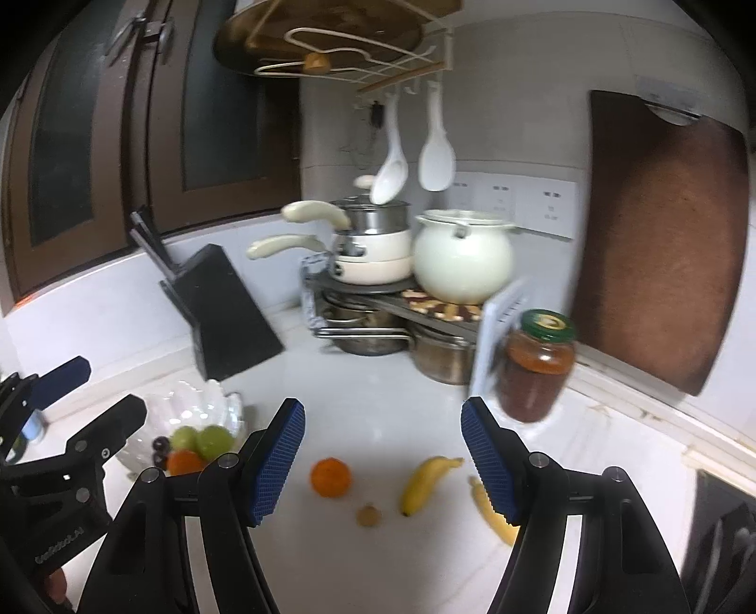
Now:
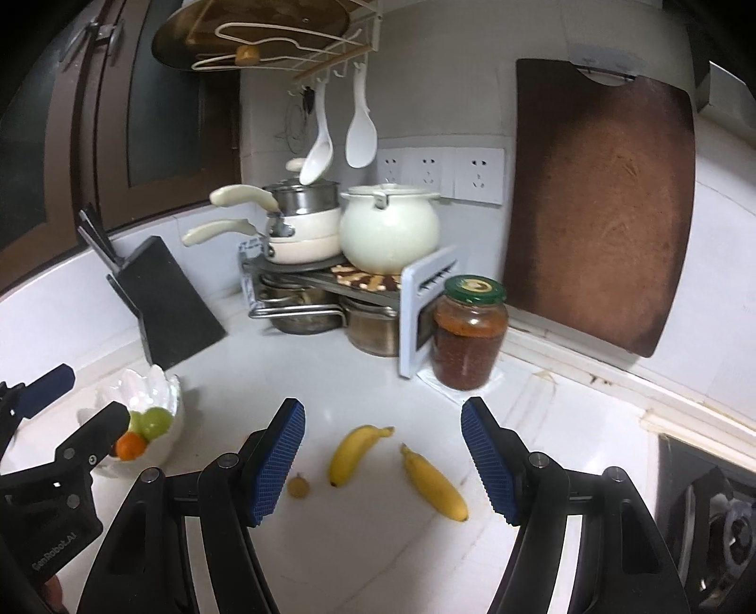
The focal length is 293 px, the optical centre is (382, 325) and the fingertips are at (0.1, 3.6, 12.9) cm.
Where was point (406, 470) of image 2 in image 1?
[475, 502]
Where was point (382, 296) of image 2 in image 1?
[456, 326]
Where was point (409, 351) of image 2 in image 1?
[481, 384]
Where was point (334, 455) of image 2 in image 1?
[406, 485]
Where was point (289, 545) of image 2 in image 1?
[352, 571]
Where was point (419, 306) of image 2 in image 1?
[494, 339]
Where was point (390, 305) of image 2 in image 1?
[463, 336]
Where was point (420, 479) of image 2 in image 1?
[487, 509]
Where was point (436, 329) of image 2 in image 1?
[508, 363]
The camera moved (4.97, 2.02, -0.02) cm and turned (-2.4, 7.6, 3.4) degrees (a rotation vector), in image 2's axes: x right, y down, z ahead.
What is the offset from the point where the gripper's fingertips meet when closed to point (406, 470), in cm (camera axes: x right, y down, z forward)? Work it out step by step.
Match in image 1: (475, 502)
Lens distortion: too large to triangulate
Depth ~ 28.0 cm
Right of the camera ~ 2.5 cm
Down from the camera ~ 15.3 cm
Offset = (right, down, depth) - fingertips = (2.5, 15.3, 28.0) - (0.1, 3.6, 12.9) = (2.4, 11.7, 15.1) cm
Between the fingers? no
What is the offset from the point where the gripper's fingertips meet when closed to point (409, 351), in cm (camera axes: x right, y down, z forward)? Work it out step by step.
Match in image 1: (481, 384)
Lens distortion: too large to triangulate
Depth ~ 38.6 cm
Right of the camera = (x - centre x) * depth / focal length = (409 - 382) * 38.6 / 293 = 3.6 cm
Down from the camera = (y - centre y) * depth / focal length = (351 - 325) * 38.6 / 293 = 3.4 cm
Offset = (right, down, depth) - fingertips = (3.6, 3.4, 38.6) - (0.1, 3.6, 12.9) = (3.5, -0.2, 25.7) cm
Between the fingers? no
